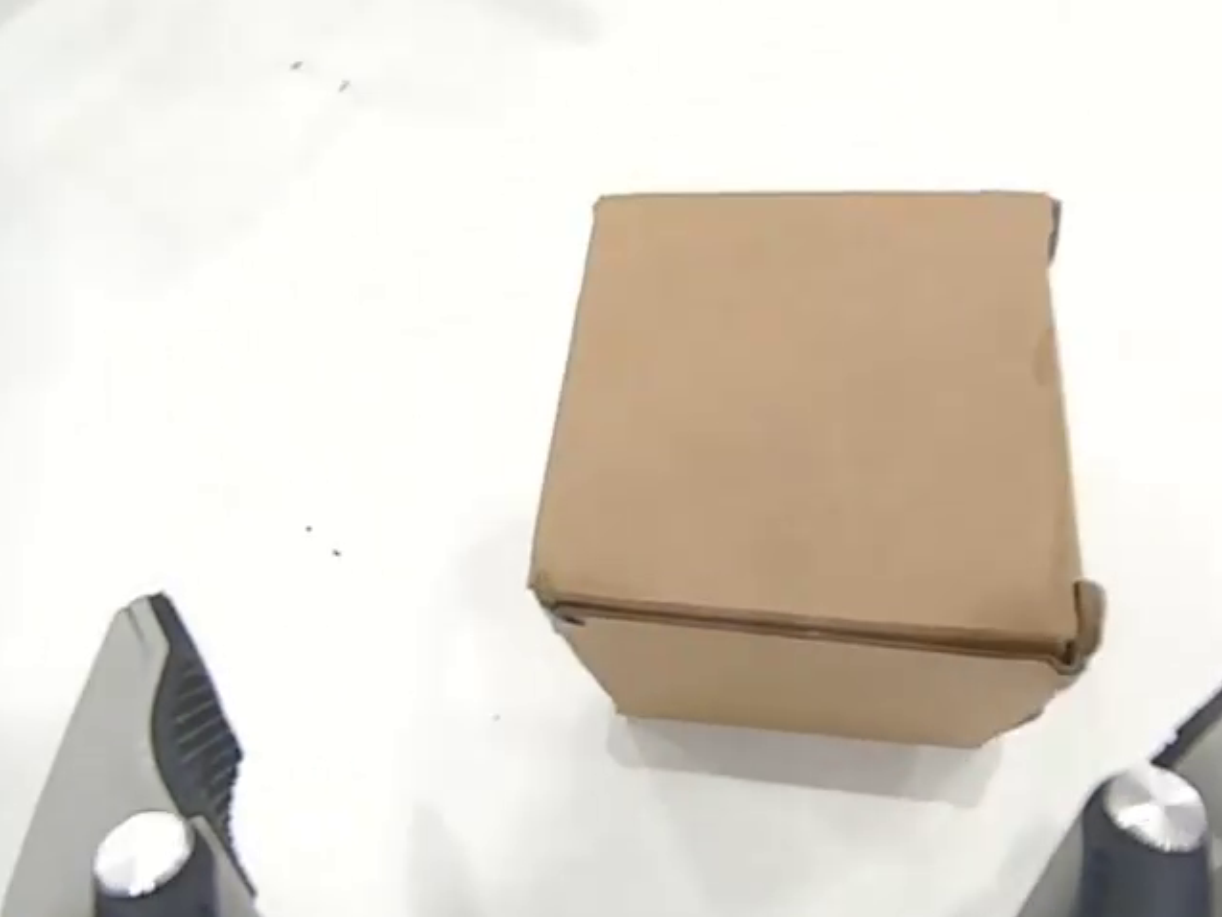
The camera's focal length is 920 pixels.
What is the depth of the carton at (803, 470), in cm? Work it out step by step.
Physical span ≈ 8.2 cm
Edge pixels: (545, 470), (1071, 470)
Span in the image = 1071 − 545 = 526 px
Depth = focal length × physical span ÷ span in the image = 920 × 8.2 ÷ 526 = 14.3 cm
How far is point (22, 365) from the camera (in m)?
0.28
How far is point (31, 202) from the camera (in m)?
0.30
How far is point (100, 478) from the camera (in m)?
0.26
